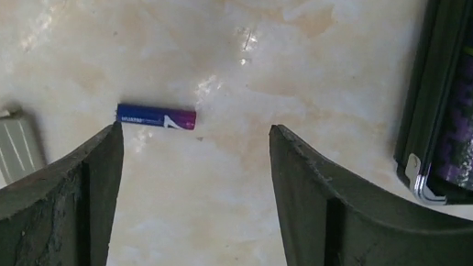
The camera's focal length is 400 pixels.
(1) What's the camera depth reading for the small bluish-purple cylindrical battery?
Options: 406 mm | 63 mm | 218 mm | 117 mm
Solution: 218 mm
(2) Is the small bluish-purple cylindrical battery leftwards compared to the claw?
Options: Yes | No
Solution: Yes
